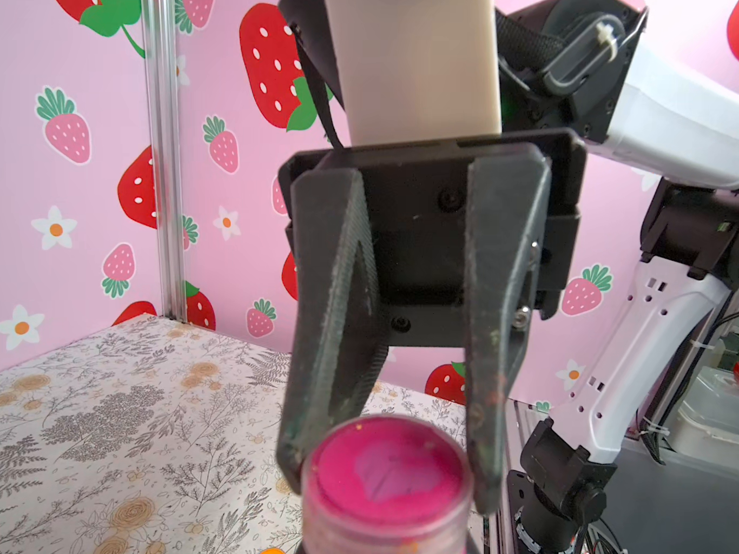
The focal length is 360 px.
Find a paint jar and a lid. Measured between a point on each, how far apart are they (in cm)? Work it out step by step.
Paint jar: pixel (388, 478), depth ≈ 7.0 cm
Lid: pixel (719, 406), depth ≈ 66.2 cm
Difference across the image ≈ 59.3 cm
Depth difference = 66.2 - 7.0 = 59.2 cm
Distance = √(difference across the image² + depth difference²) = √(59.3² + 59.2²) = 83.8 cm
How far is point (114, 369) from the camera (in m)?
0.618
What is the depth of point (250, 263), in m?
0.766
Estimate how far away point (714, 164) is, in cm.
26.7
